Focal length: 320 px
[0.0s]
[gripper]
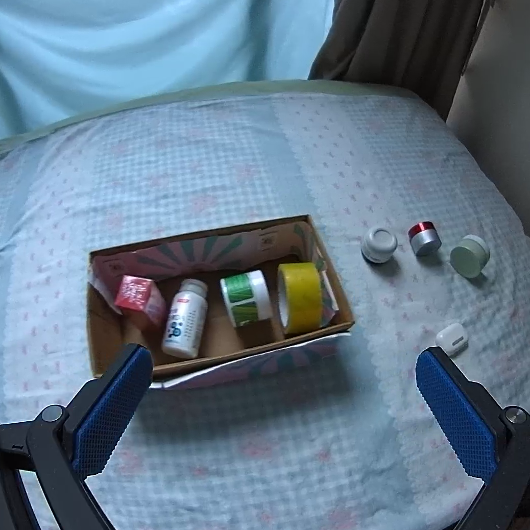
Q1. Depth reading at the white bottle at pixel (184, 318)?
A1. about 391mm

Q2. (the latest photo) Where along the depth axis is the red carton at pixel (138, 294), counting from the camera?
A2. about 339mm

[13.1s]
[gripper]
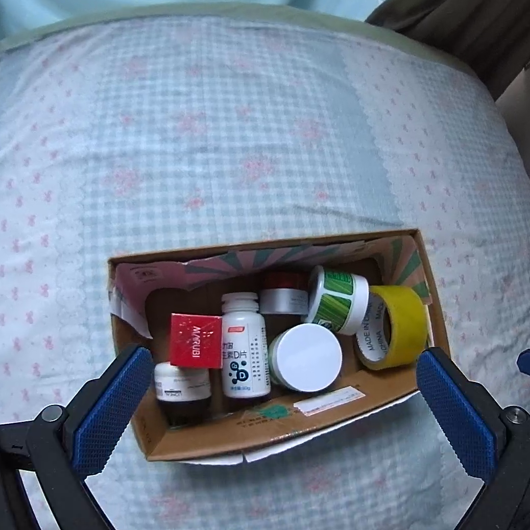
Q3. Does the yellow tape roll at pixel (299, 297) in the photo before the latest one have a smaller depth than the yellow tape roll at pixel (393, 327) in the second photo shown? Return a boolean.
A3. false

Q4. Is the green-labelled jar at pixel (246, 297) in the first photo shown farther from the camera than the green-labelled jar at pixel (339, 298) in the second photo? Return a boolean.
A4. true

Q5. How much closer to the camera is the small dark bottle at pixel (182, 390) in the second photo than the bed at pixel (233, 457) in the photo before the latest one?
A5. 85mm

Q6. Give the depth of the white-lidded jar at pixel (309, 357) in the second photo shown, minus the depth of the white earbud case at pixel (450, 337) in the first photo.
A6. -148mm

